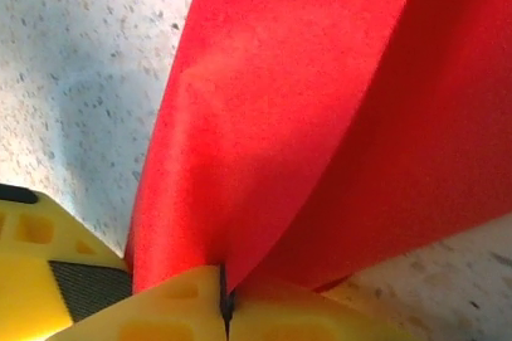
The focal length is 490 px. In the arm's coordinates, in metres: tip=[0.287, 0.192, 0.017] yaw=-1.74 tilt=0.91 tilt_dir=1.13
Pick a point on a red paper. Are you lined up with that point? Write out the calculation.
Red paper: pixel (321, 55)
Going straight down, the gripper lands at: (273, 271)
Gap right in the image ≈ 0.018 m
Gap up in the image ≈ 0.047 m
Image right, in the arm's axes = (cos(yaw), sin(yaw)) = (cos(-1.74), sin(-1.74)) = (-0.168, -0.986)
Image up, in the arm's axes = (-sin(yaw), cos(yaw)) = (0.986, -0.168)
Move = gap right × image right + gap up × image up = 0.018 × (-0.168, -0.986) + 0.047 × (0.986, -0.168) = (0.043, -0.026) m
New position = tip + move = (0.287, 0.192) + (0.043, -0.026) = (0.330, 0.166) m
Distance to move = √(0.043² + (-0.026)²) = 0.050 m
Lined up (within 0.02 m)? 0.050 ≥ 0.02, so no
